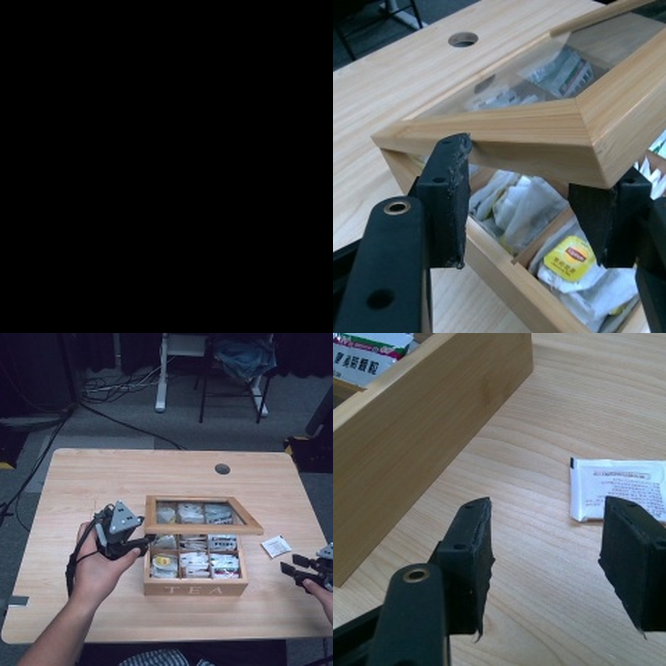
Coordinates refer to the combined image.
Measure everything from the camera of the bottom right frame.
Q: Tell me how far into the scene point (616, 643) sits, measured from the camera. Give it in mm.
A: About 138 millimetres.
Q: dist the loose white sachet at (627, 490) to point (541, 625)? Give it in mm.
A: Roughly 94 millimetres in a straight line.
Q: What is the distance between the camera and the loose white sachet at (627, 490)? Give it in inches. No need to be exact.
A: Maybe 7 inches.
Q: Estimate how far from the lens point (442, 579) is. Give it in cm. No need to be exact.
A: Depth: 7 centimetres.
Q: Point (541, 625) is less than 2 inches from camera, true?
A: no
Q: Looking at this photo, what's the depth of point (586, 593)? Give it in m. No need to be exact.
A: 0.15 metres from the camera.
